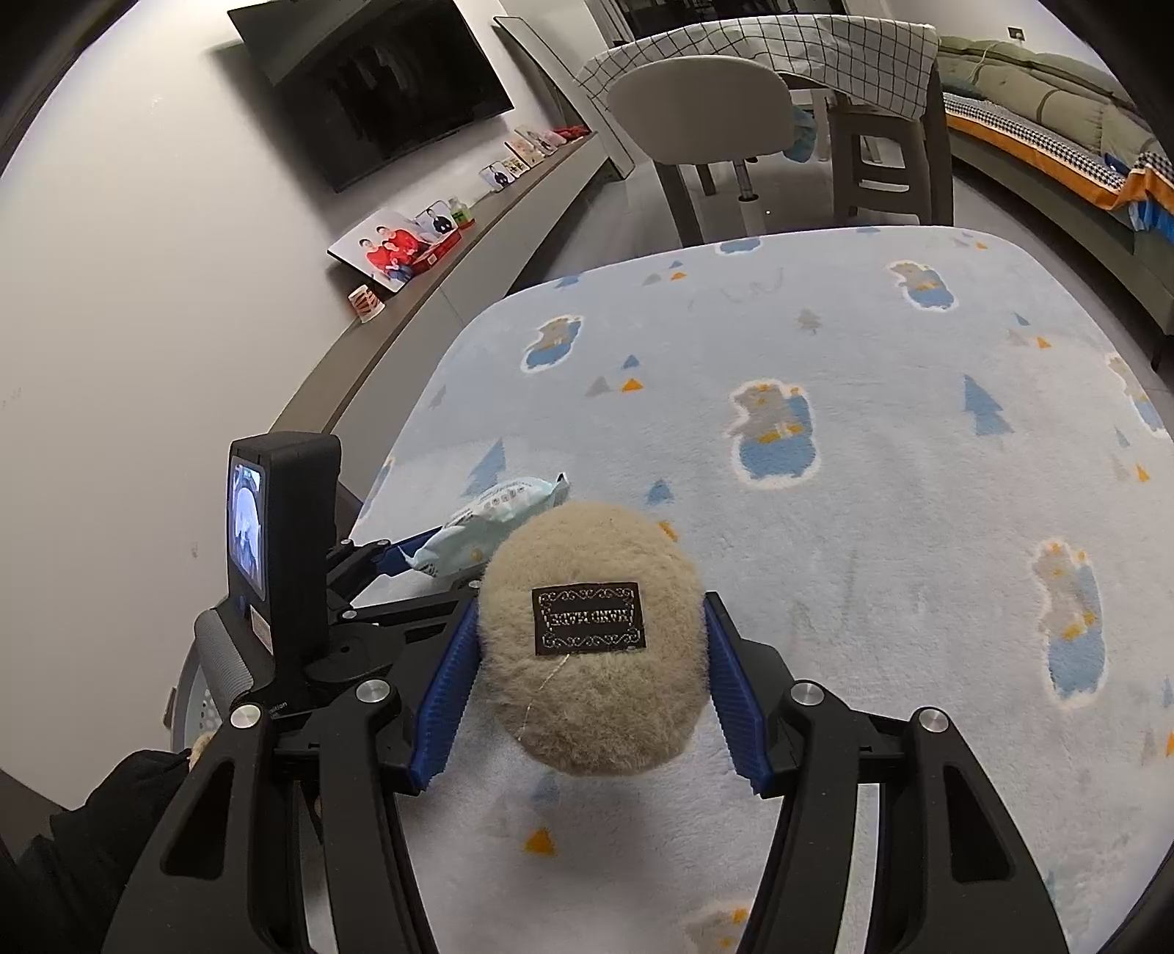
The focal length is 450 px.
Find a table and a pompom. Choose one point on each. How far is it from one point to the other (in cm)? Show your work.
Table: pixel (881, 368), depth ≈ 24.9 cm
Pompom: pixel (595, 646), depth ≈ 10.1 cm
Gap across the image ≈ 23.2 cm
Depth gap = 24.9 - 10.1 = 14.8 cm
Straight-line distance = √(gap across the image² + depth gap²) = √(23.2² + 14.8²) = 27.5 cm
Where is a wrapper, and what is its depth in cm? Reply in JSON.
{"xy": [492, 522], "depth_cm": 23.4}
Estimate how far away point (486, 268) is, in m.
1.114
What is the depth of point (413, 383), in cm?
87.5
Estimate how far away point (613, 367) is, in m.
0.351
